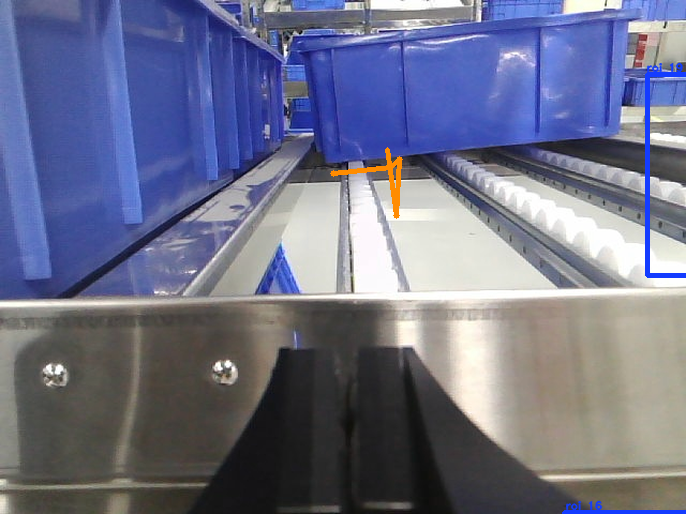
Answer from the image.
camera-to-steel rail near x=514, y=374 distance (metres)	0.175
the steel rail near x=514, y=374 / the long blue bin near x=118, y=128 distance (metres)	0.235
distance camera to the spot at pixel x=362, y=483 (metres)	0.073
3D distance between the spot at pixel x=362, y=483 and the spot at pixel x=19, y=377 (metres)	0.146
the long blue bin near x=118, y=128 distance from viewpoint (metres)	0.289
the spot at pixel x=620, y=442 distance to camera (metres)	0.179
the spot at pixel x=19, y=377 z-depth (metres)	0.172
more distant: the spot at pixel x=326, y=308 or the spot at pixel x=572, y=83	spot at pixel x=572, y=83
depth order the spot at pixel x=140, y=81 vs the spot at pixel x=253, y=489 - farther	spot at pixel x=140, y=81
